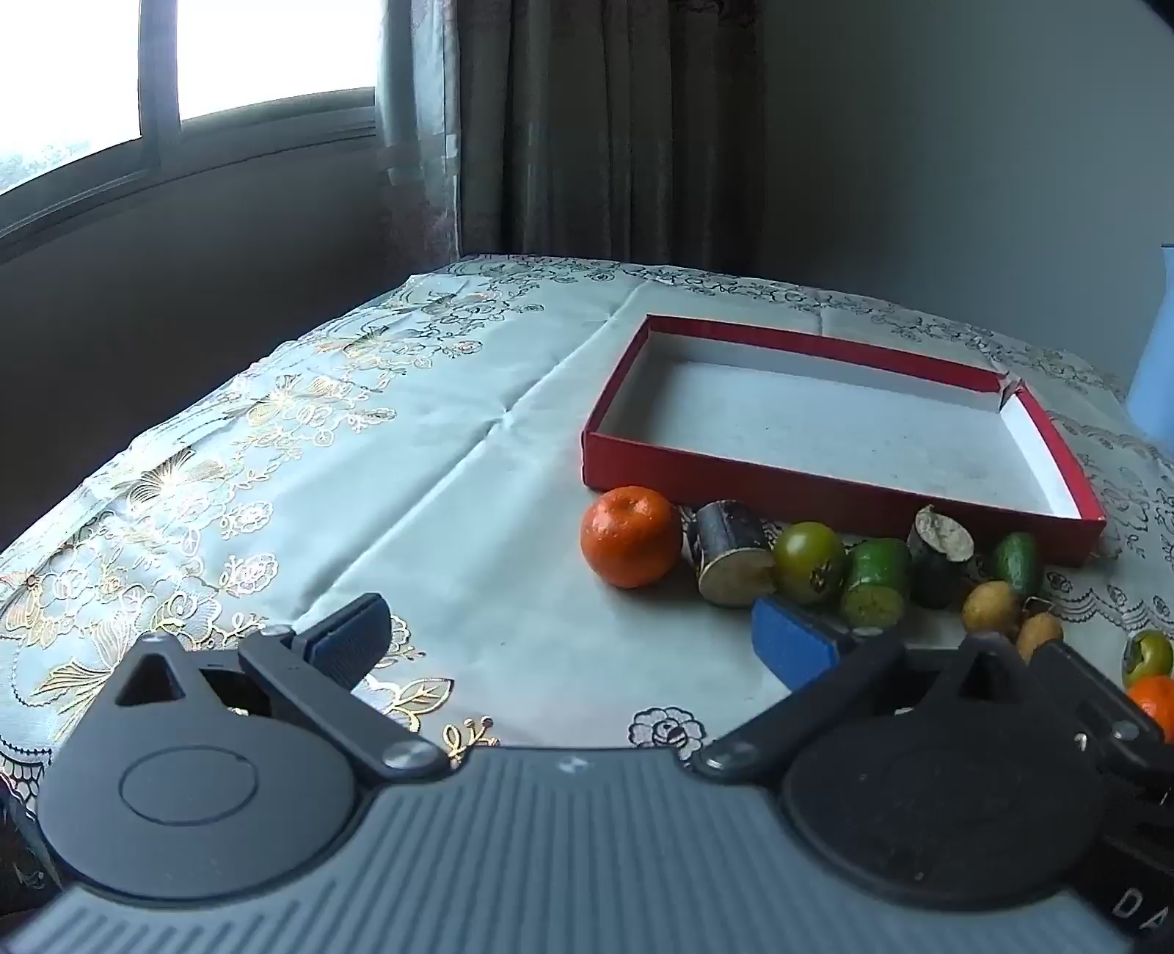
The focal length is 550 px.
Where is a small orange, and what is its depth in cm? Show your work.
Pixel: (629, 534)
Edge pixels: (595, 572), (667, 500)
Size in the image = √((667 − 595)² + (572 − 500)²) = 102 px
Real size ≈ 4.3 cm
Distance from the camera = focal length × real size / size in the image = 550 × 4.3 / 102 = 23.2 cm
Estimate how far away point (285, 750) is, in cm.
5.7
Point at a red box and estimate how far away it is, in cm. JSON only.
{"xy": [845, 435], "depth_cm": 33.5}
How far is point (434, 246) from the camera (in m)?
0.79
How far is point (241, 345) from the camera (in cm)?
76.6
